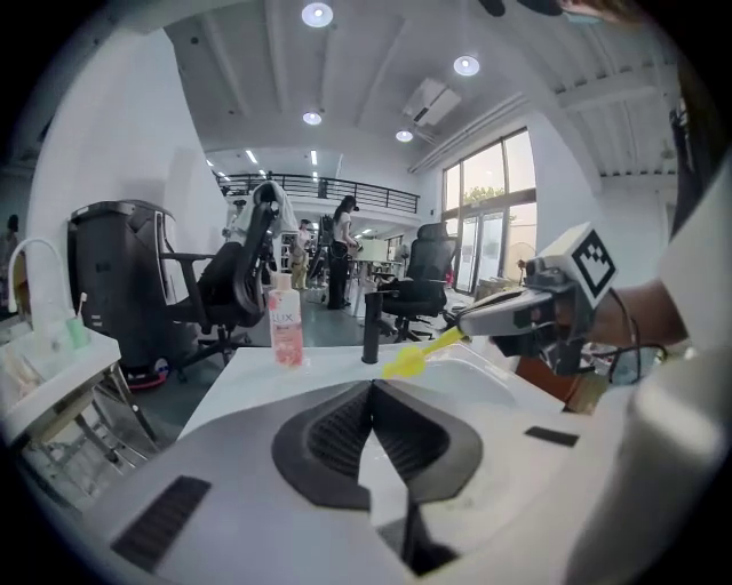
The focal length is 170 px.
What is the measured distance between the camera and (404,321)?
4.760 ft

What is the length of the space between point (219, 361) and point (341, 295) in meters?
1.66

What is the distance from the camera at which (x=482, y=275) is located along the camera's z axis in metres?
4.03

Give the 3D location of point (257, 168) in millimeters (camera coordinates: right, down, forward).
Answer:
(-3986, -4498, 4767)

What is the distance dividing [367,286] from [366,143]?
580.5 cm

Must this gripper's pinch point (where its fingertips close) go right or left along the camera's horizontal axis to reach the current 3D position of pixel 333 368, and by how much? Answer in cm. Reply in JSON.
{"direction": "left", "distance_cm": 9.0}

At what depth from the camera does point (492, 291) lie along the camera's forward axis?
119.84 inches

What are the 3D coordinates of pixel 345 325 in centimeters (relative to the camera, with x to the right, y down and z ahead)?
(-25.5, 38.6, 196.0)

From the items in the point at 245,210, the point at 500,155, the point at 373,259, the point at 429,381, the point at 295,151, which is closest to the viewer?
the point at 429,381

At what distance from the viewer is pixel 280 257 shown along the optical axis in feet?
17.90

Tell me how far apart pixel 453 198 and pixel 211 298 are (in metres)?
6.26

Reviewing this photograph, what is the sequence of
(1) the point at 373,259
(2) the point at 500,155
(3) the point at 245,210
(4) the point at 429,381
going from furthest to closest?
(2) the point at 500,155
(1) the point at 373,259
(3) the point at 245,210
(4) the point at 429,381

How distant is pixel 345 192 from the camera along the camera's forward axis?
216.24 inches

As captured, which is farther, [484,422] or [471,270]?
[471,270]

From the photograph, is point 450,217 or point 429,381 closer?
point 429,381

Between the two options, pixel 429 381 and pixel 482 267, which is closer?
pixel 429 381

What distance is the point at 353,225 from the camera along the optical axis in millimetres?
6404

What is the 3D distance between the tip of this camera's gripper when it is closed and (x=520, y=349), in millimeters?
193

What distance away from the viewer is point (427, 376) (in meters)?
0.40

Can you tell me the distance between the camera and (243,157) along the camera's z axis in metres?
4.34

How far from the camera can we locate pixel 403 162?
17.681ft

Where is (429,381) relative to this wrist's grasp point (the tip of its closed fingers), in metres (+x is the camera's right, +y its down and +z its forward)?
(0.147, 0.172, 0.280)

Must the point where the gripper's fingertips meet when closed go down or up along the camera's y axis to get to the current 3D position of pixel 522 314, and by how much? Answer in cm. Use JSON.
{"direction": "up", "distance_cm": 3.1}

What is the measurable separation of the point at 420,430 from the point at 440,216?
6336 mm

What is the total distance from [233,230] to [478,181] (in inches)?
224.88

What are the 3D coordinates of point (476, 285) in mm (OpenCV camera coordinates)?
(2979, -193, 4244)

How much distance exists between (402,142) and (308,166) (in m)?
3.50
